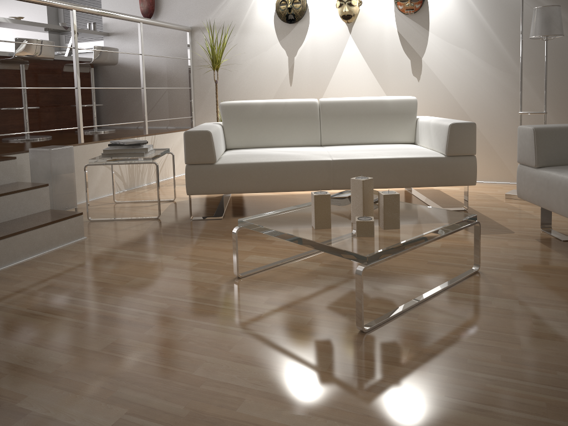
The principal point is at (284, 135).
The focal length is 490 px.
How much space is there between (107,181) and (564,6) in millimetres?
3813

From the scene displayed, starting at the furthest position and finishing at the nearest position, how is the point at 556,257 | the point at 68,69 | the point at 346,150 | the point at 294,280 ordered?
1. the point at 68,69
2. the point at 346,150
3. the point at 556,257
4. the point at 294,280

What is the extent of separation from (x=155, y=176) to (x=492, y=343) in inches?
138

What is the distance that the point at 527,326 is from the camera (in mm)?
1579

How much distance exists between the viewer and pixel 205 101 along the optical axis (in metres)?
5.03

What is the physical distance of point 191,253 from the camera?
242cm

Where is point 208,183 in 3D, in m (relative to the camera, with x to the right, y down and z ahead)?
(-0.45, 0.29, 2.91)

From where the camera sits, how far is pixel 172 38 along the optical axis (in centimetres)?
511

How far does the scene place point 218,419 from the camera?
117 cm

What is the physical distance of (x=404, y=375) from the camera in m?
1.33

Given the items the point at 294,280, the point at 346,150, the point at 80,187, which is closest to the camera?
the point at 294,280

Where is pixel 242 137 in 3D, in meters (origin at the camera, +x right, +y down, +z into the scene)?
(-0.30, 0.01, 3.50)

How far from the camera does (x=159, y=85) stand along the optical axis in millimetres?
5234

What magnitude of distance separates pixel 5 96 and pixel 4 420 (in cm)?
394

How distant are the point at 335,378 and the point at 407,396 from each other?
0.20 m

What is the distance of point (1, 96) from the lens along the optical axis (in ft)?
14.6

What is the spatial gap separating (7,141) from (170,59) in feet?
5.86

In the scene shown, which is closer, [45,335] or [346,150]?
[45,335]

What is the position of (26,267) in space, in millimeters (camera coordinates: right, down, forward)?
(-1214, 621, 2289)

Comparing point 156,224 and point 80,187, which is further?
point 80,187

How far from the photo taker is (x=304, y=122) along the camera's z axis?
3.52 m

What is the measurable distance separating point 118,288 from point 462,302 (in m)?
1.35

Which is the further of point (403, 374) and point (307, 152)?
point (307, 152)
